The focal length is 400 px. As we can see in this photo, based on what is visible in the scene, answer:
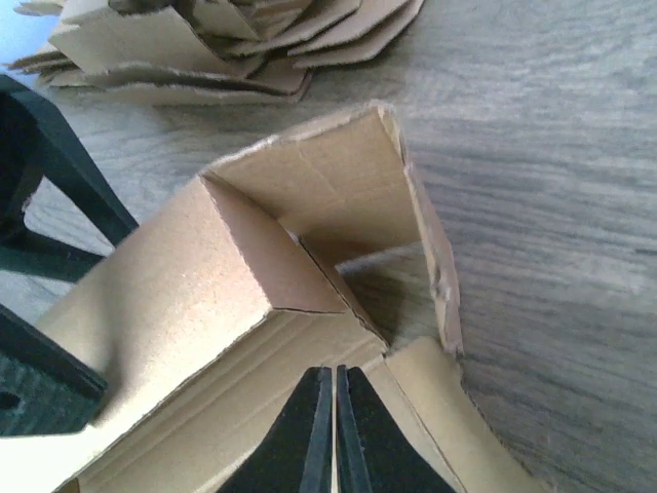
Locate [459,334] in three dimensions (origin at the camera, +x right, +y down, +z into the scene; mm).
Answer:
(51, 34, 153)

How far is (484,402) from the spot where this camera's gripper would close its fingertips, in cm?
7.4

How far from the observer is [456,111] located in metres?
0.20

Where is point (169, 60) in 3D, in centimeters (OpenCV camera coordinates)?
(-10.9, -12.9, 27.5)

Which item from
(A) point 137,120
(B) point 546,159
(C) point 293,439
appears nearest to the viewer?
(C) point 293,439

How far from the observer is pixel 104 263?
0.409 feet

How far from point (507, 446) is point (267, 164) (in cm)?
12.0

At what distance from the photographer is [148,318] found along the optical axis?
10.6 cm

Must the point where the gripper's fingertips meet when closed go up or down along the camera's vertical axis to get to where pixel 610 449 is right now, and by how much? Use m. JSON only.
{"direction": "down", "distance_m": 0.027}

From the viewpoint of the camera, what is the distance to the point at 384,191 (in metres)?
0.13

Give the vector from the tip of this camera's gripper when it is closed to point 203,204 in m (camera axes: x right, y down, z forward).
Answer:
(-0.035, -0.046, 0.013)

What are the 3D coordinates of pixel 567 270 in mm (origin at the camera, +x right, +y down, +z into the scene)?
(89, 9, 146)

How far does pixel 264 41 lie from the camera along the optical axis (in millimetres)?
265

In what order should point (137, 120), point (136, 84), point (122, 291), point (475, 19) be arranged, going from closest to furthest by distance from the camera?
point (122, 291), point (475, 19), point (136, 84), point (137, 120)

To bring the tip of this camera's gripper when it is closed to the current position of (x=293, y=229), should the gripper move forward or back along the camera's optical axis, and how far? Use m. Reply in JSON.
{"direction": "forward", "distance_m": 0.053}

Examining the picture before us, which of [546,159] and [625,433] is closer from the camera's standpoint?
[625,433]

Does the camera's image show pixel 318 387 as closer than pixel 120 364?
Yes

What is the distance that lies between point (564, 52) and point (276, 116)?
166mm

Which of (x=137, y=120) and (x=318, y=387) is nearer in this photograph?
(x=318, y=387)

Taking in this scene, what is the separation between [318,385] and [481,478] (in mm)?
85

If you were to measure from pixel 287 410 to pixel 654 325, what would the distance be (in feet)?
0.41

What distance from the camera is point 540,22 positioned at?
19.9cm

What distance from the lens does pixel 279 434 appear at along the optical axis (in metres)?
0.06

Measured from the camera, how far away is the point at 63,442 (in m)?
0.11

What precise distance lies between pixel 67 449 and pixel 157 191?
220 mm

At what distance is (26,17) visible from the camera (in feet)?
1.84

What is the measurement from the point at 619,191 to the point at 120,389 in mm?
179
